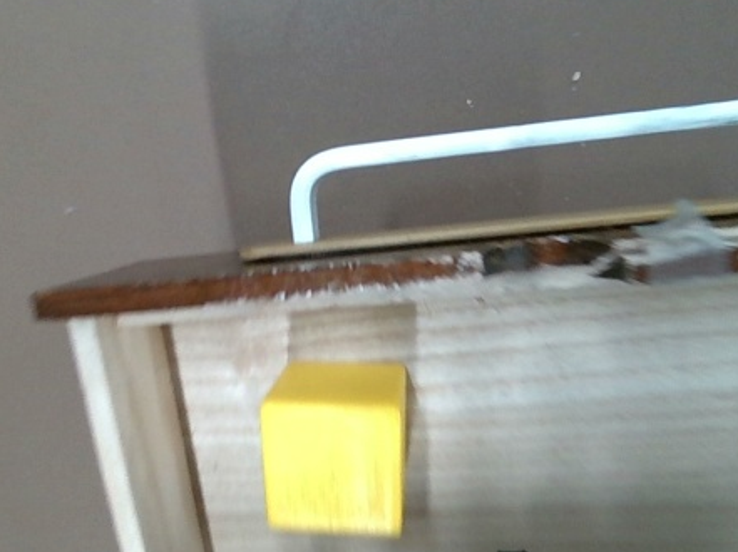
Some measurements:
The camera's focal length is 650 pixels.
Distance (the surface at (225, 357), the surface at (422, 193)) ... 14.9 centimetres.
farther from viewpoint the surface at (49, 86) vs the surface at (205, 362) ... The surface at (49, 86).
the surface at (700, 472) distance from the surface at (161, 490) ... 21.6 centimetres.
